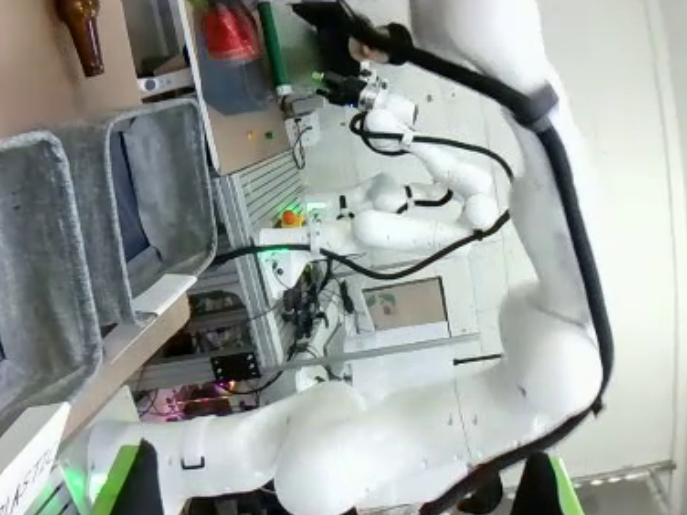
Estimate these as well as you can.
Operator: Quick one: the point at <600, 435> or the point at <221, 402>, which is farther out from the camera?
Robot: point at <600, 435>
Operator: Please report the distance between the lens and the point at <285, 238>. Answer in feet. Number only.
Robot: 6.8
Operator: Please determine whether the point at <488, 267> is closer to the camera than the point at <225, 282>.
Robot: nope
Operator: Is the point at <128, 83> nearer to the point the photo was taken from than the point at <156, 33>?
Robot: yep
